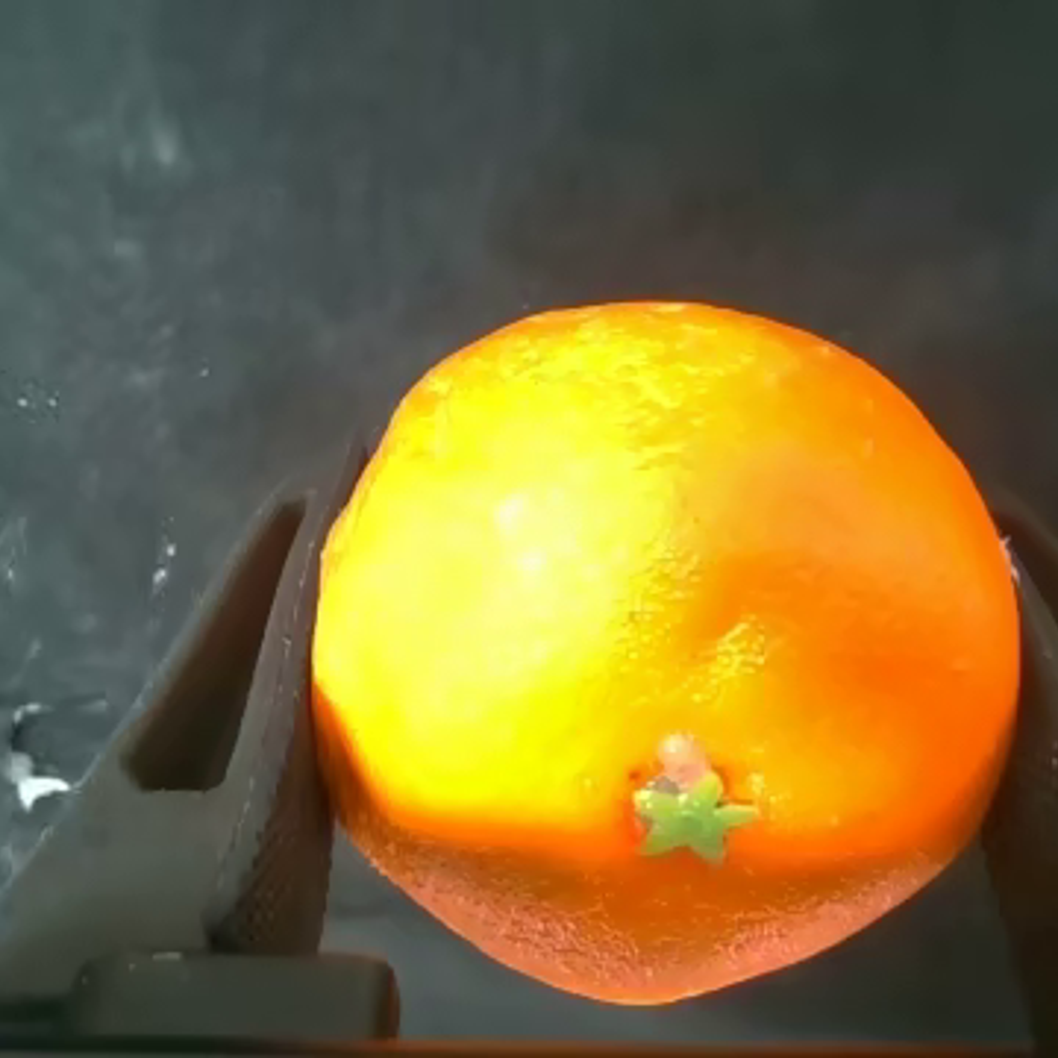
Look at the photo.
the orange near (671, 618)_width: 6.9 centimeters
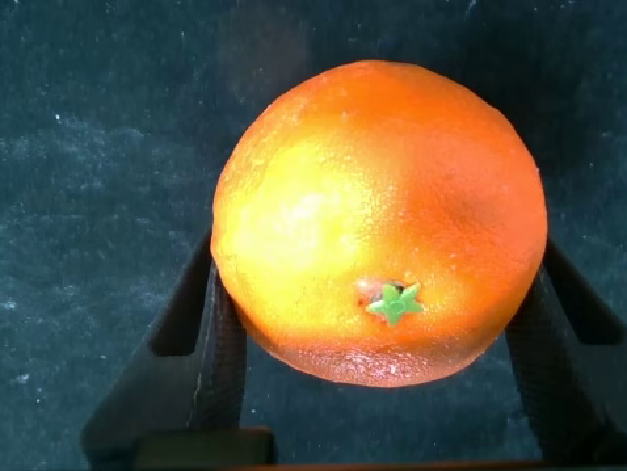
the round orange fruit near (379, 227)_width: 6.6 centimeters
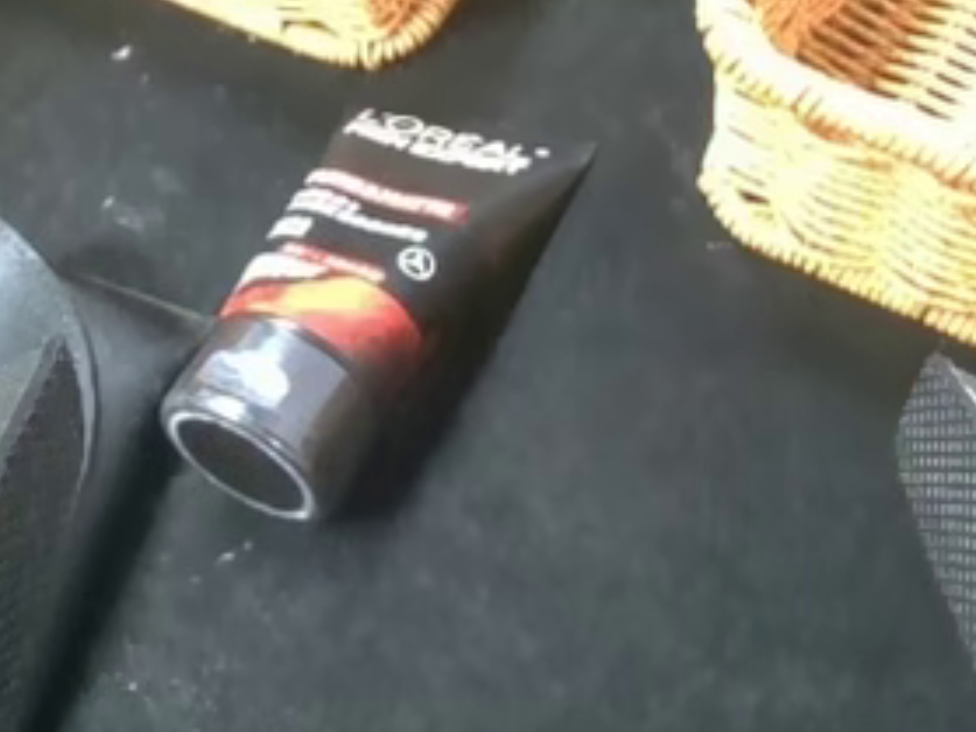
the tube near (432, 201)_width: 5.3 centimeters
